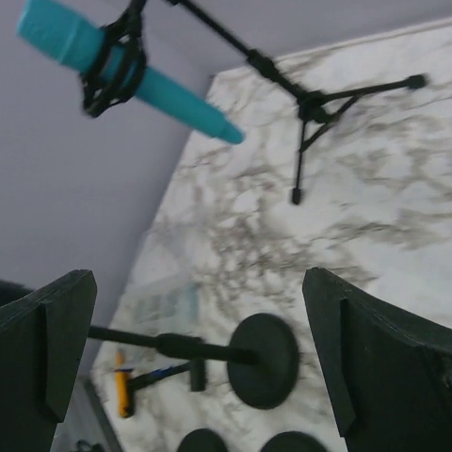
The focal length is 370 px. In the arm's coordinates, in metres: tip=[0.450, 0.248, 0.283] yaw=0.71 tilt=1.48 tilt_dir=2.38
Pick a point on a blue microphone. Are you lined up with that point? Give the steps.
Blue microphone: pixel (49, 25)
Where the gripper would land, going straight down: (449, 367)
Gap right in the image ≈ -0.090 m
Gap up in the image ≈ 0.219 m
Image right, in the arm's axes = (cos(yaw), sin(yaw)) = (cos(0.71), sin(0.71)) = (0.758, 0.652)
Image up, in the arm's axes = (-sin(yaw), cos(yaw)) = (-0.652, 0.758)
Move = gap right × image right + gap up × image up = -0.090 × (0.758, 0.652) + 0.219 × (-0.652, 0.758) = (-0.211, 0.107) m
Target = tip + move = (0.450, 0.248) + (-0.211, 0.107) = (0.239, 0.355) m
Length of the move = √((-0.211)² + 0.107²) = 0.237 m
Lined up (within 0.02 m)? 0.237 ≥ 0.02, so no
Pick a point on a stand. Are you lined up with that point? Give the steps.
Stand: pixel (261, 355)
Where the gripper would land, going straight down: (449, 367)
Gap right in the image ≈ -0.191 m
Gap up in the image ≈ 0.044 m
Image right, in the arm's axes = (cos(yaw), sin(yaw)) = (cos(0.71), sin(0.71)) = (0.758, 0.652)
Image up, in the arm's axes = (-sin(yaw), cos(yaw)) = (-0.652, 0.758)
Move = gap right × image right + gap up × image up = -0.191 × (0.758, 0.652) + 0.044 × (-0.652, 0.758) = (-0.173, -0.091) m
Target = tip + move = (0.450, 0.248) + (-0.173, -0.091) = (0.277, 0.157) m
Length of the move = √((-0.173)² + (-0.091)²) = 0.195 m
Lined up (within 0.02 m)? 0.195 ≥ 0.02, so no
